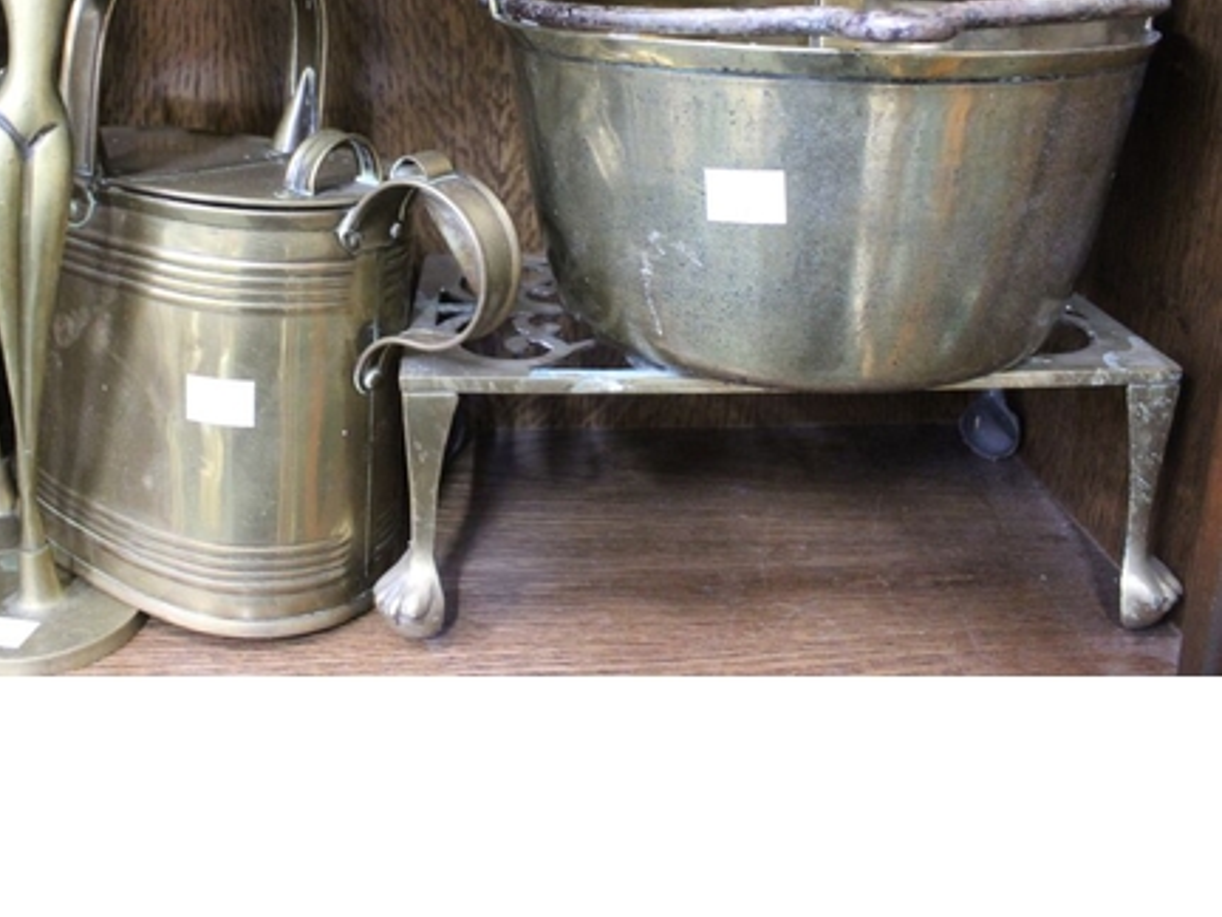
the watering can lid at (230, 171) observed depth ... 92 cm.
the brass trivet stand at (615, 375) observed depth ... 89 cm.
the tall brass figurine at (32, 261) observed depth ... 86 cm.
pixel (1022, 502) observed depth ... 105 cm.
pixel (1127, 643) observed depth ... 92 cm.
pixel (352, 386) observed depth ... 90 cm.
